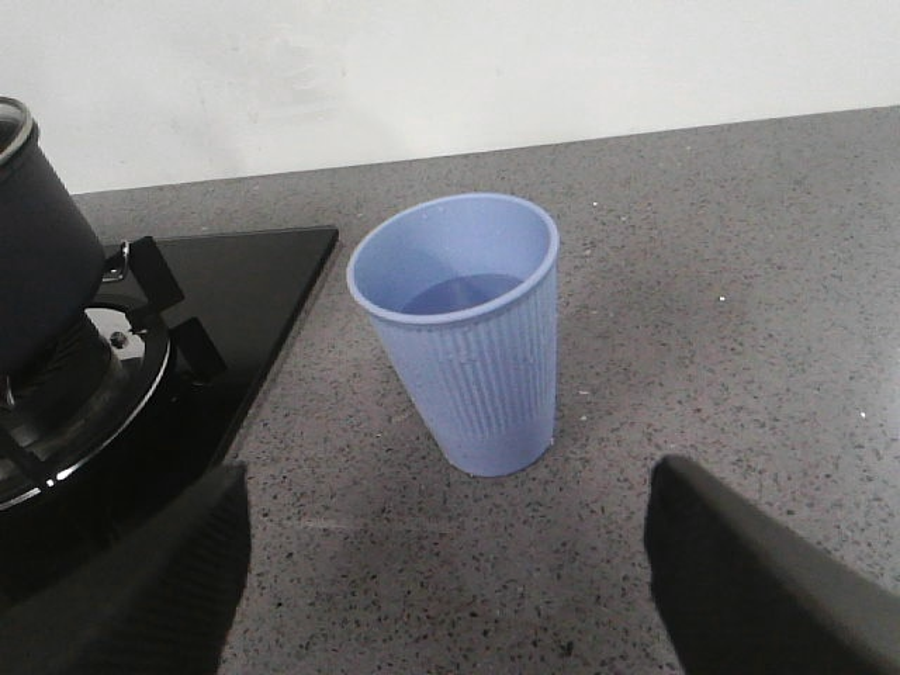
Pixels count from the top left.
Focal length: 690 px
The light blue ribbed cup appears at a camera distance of 311 millimetres.
